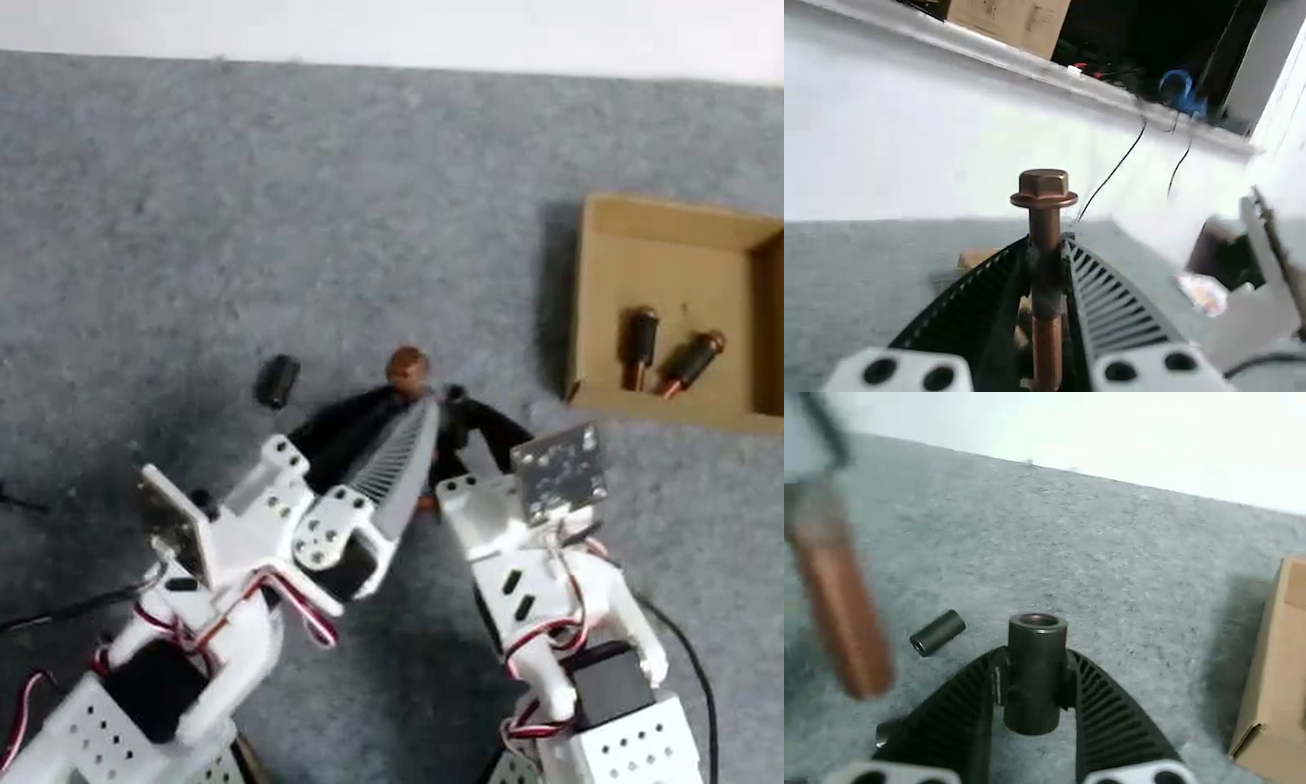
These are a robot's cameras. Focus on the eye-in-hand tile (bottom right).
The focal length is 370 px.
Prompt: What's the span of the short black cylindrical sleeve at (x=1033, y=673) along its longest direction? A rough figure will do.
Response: around 4 centimetres

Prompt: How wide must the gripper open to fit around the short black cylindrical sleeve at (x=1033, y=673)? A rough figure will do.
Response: around 2 centimetres

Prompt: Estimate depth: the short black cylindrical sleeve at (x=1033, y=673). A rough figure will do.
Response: around 11 centimetres

